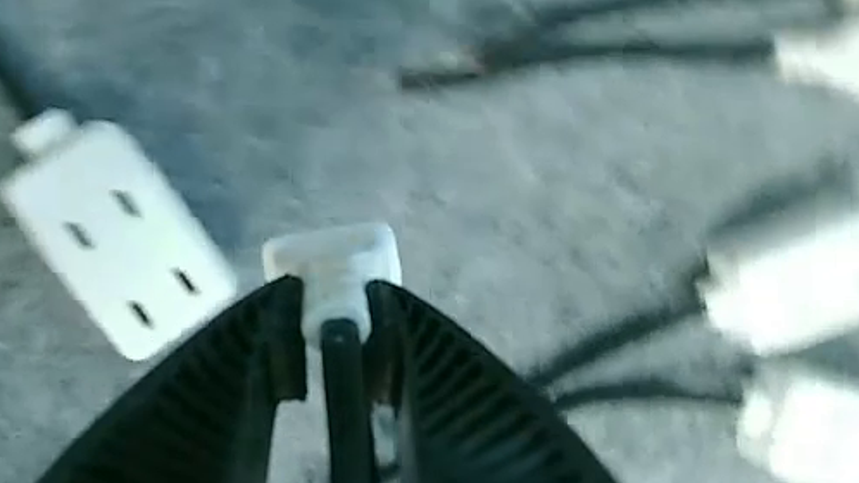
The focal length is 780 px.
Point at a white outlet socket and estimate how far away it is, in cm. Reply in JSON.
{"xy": [118, 240], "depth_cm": 17.5}
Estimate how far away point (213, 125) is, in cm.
19.8
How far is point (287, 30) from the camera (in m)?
0.202
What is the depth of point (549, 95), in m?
0.222
